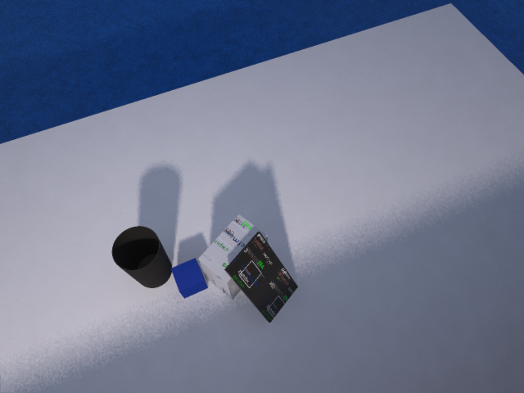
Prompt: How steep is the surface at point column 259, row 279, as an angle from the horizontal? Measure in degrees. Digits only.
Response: 56

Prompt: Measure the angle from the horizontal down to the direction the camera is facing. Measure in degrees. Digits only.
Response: 62

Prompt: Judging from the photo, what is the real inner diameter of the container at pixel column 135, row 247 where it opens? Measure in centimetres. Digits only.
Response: 9.5

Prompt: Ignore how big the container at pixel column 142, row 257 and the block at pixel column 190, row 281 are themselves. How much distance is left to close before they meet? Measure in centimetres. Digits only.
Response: 1.0

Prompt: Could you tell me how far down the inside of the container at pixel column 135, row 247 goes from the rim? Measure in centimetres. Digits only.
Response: 14.9

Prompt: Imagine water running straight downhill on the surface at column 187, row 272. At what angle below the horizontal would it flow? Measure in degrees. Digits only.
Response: 0

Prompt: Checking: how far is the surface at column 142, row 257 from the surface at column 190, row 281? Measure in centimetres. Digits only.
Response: 15.6

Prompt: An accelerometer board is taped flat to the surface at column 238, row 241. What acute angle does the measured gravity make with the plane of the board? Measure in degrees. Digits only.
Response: 90

